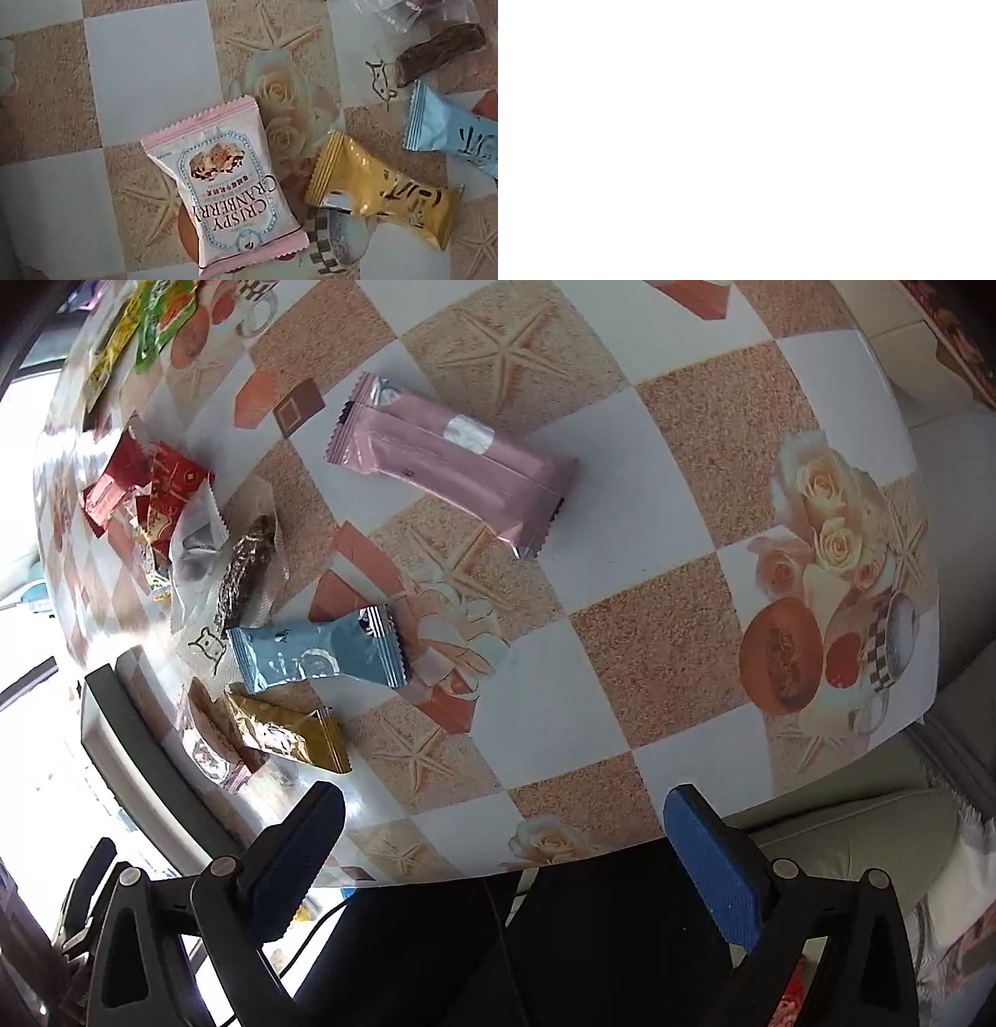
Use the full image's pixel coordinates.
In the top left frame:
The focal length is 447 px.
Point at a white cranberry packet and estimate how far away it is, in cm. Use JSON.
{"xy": [235, 185], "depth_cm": 21.2}
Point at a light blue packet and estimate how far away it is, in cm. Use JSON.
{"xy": [462, 138], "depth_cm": 22.2}
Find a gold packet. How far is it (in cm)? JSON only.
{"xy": [379, 190], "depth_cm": 22.4}
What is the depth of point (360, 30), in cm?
22.6
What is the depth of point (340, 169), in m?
0.228
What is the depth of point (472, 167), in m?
0.242
